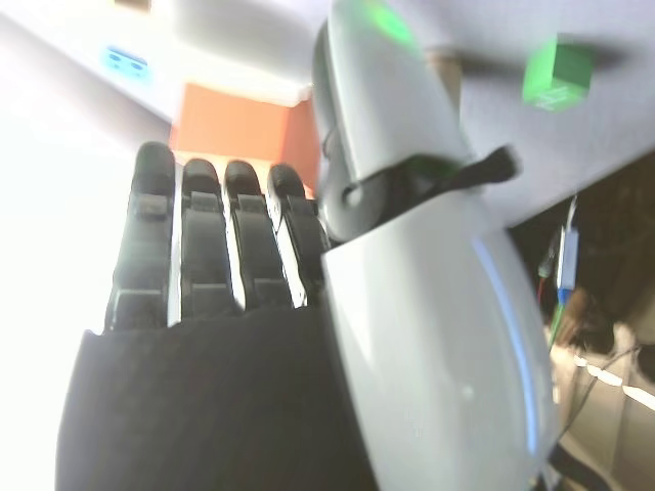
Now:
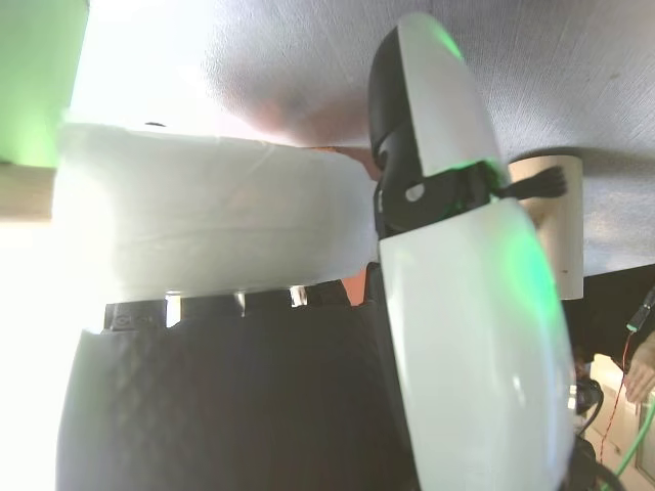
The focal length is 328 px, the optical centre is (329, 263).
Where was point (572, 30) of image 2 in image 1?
out of view
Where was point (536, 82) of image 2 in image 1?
out of view
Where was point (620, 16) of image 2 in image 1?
out of view
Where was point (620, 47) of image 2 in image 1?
out of view
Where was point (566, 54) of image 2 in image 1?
out of view
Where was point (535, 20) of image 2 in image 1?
out of view
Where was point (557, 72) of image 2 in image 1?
out of view
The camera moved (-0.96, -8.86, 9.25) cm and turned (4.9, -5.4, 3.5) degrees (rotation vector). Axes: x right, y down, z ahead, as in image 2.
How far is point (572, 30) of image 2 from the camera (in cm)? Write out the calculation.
Same point in image 1: out of view, so can't triangulate
Depth by eye ~ 8.8 cm
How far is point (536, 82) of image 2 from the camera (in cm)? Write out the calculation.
Same point in image 1: out of view, so can't triangulate
Depth by eye ~ 10.9 cm
